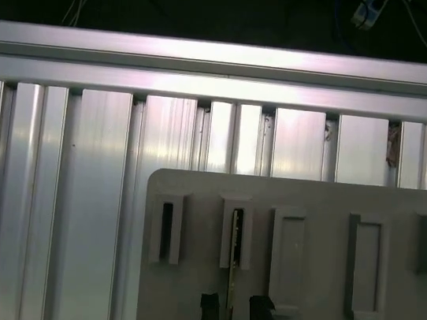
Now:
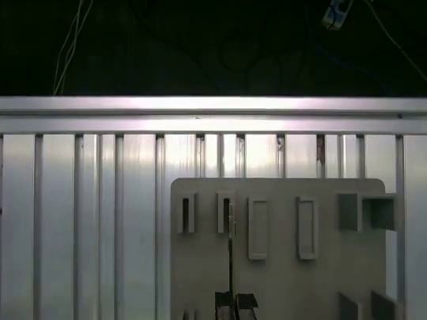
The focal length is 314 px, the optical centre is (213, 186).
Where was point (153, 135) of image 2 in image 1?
[129, 95]
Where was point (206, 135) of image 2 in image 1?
[214, 104]
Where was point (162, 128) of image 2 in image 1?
[146, 85]
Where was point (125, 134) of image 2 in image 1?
[85, 89]
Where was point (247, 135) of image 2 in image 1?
[280, 110]
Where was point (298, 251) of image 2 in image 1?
[351, 306]
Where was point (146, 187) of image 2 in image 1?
[109, 176]
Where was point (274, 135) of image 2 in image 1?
[322, 115]
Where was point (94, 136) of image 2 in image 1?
[36, 88]
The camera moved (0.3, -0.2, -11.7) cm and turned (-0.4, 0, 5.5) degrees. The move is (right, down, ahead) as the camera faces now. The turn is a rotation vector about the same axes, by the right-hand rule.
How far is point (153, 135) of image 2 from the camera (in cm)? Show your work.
Match in image 1: (129, 95)
Lens distortion: small
Without the rotation = (129, 95) rotated by (0.4, 0, -5.5) degrees = (120, 101)
Parallax in y = 101 - 135 = -34 px
Pixels from centre = 101 - 186 = -85 px
Depth = (focal length * move down - pixels from centre * move ahead) / parallax = (314 * (-0.2) - (-85) * (-11.7)) / (-34) = (-62.8 - 994.5) / (-34) = -1057.3 / (-34) = 31.1 cm
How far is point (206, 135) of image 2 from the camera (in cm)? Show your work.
Match in image 1: (214, 104)
Lens distortion: small
Without the rotation = (214, 104) rotated by (0.4, 0, -5.5) degrees = (206, 102)
Parallax in y = 102 - 135 = -33 px
Pixels from centre = 102 - 186 = -84 px
Depth = (focal length * move down - pixels from centre * move ahead) / parallax = (314 * (-0.2) - (-84) * (-11.7)) / (-33) = (-62.8 - 982.8) / (-33) = -1045.6 / (-33) = 31.7 cm
